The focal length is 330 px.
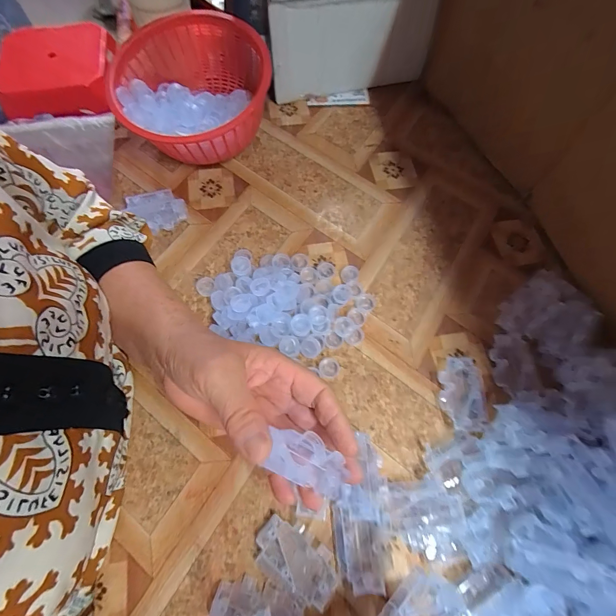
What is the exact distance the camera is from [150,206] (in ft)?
1.23

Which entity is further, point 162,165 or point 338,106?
point 338,106

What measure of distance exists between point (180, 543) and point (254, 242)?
30.0 centimetres

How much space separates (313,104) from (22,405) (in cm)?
48.8

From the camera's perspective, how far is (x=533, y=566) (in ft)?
0.79

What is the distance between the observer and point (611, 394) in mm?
287

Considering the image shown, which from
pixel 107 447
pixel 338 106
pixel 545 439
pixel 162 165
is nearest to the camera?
pixel 107 447

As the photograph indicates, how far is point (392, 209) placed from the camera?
0.41 m

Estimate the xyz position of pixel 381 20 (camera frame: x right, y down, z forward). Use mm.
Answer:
(94, -370, 426)

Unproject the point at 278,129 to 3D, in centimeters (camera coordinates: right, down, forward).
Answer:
(-4.1, -25.0, 46.4)

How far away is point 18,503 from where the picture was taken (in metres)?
0.17

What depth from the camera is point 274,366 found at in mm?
236

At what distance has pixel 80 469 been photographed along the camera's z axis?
209 mm

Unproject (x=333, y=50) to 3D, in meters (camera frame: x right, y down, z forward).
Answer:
(0.036, -0.362, 0.464)

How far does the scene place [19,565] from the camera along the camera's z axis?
0.17 meters

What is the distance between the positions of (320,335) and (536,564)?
0.24 m

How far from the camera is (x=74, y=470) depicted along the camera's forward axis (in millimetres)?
205

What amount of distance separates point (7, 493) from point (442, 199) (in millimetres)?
474

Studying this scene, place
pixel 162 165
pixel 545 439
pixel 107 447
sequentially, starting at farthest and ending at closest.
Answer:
pixel 162 165
pixel 545 439
pixel 107 447

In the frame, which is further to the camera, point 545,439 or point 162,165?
point 162,165

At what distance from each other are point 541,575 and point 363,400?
175mm

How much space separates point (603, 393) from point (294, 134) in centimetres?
45.3

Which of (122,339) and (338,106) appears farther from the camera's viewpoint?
(338,106)
